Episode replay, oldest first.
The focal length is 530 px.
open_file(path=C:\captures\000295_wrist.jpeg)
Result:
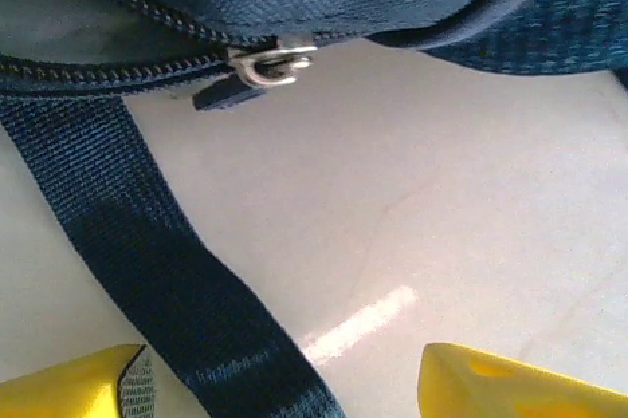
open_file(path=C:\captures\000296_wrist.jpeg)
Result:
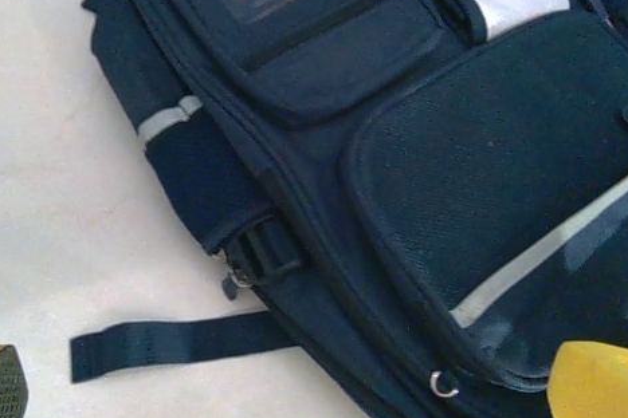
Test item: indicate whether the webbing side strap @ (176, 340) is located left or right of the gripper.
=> Easy: left.
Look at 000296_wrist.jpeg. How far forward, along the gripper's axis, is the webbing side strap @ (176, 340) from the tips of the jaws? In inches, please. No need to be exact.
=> Estimated 7 inches.
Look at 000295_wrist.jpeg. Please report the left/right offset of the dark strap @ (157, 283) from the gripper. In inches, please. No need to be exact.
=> Something like 1 inch to the left.
